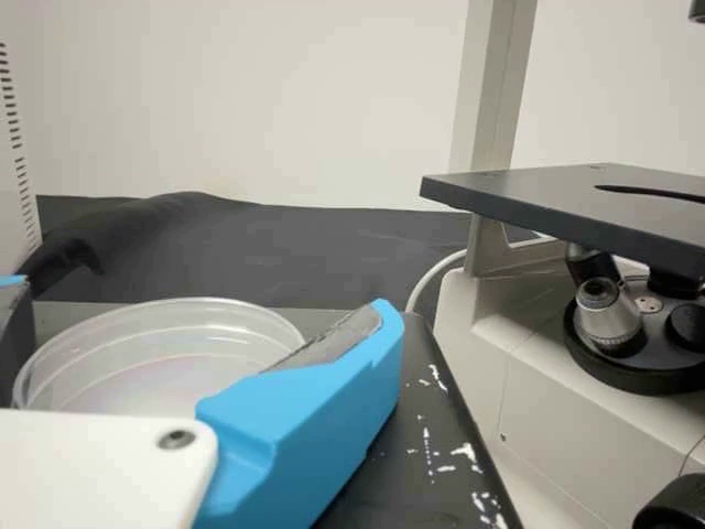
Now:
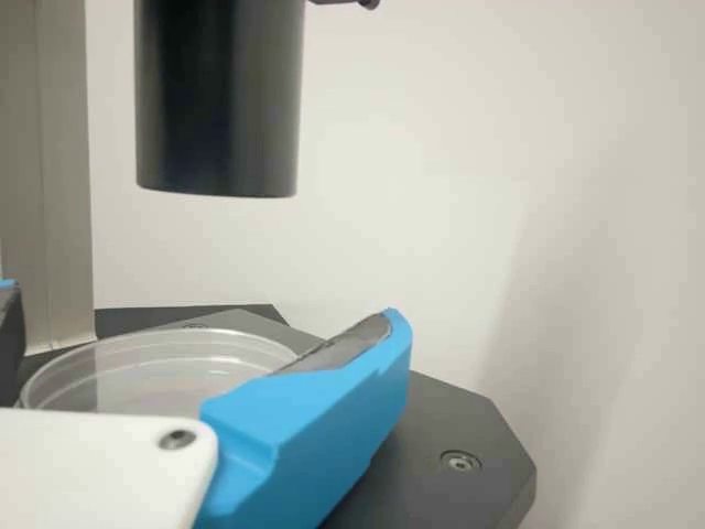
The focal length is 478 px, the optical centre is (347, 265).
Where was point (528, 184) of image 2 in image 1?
out of view
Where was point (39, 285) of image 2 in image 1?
[487, 128]
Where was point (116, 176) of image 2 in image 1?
[396, 105]
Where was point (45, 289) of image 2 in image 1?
[489, 132]
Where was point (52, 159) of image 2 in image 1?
[518, 27]
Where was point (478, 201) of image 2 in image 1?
out of view
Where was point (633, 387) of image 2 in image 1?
out of view
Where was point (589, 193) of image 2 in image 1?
out of view
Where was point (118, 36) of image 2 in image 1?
out of view
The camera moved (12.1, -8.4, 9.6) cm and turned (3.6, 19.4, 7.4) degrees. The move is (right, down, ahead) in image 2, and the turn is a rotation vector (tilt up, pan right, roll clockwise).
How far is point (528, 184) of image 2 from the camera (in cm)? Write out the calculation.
In image 1: out of view, so can't triangulate
Depth by eye ≈ 33.2 cm
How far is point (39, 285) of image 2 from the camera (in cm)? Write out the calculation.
In image 1: (487, 128)
Lens distortion: small
Corrected for the turn = (487, 128) rotated by (-3.6, -19.4, -7.4) degrees = (305, 158)
Parallax in x = 305 - 39 = 266 px
Pixels from centre = 305 - 347 = -42 px
Depth = (focal length * move right - pixels from centre * move ahead) / parallax = (478 * 12.1 - (-42) * 9.6) / 266 = (5783.8 - (-403.2)) / 266 = 6187 / 266 = 23.3 cm
